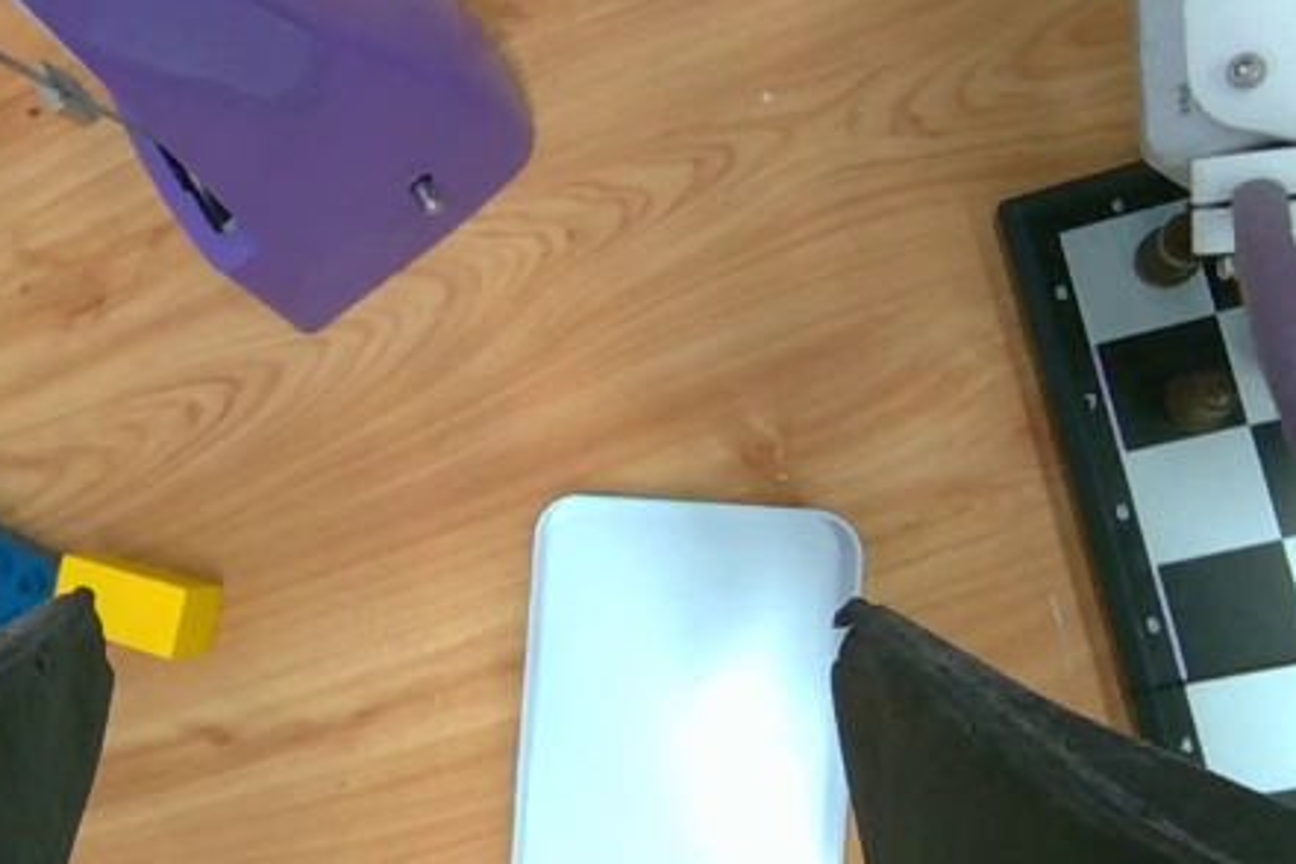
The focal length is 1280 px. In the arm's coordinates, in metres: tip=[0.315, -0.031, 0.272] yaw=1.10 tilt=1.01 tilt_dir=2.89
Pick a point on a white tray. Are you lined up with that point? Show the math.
White tray: at (680, 844)
Spot straight below the gripper: (739, 604)
Error right in the image ≈ -0.018 m
Error up in the image ≈ -0.074 m
Image right, in the arm's axes = (cos(yaw), sin(yaw)) = (cos(1.10), sin(1.10)) = (0.454, 0.891)
Image up, in the arm's axes = (-sin(yaw), cos(yaw)) = (-0.891, 0.454)
Move = error right * image right + error up * image up = -0.018 * (0.454, 0.891) + (-0.074) * (-0.891, 0.454) = (0.058, -0.050) m
New position = tip + move = (0.315, -0.031) + (0.058, -0.050) = (0.373, -0.081) m
Distance to move = sqrt(0.058^2 + (-0.050)^2) = 0.077 m
Lined up (within 0.02 m)? 0.077 >= 0.02, so no
